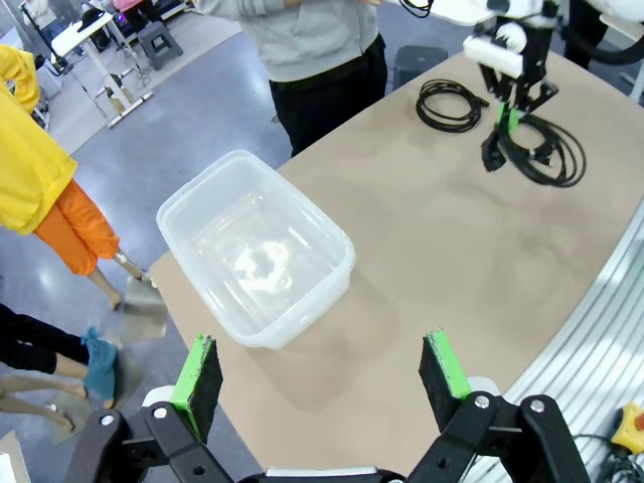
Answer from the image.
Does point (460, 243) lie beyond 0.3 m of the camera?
yes
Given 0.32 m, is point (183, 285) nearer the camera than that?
no
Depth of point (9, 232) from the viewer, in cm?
I'd estimate 249.6 cm.
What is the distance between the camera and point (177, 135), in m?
The camera is 2.457 m from point (177, 135).
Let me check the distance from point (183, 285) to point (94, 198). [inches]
Around 89.2 in, point to point.
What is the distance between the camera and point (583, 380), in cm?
Point (583, 380) sits about 54.2 cm away.
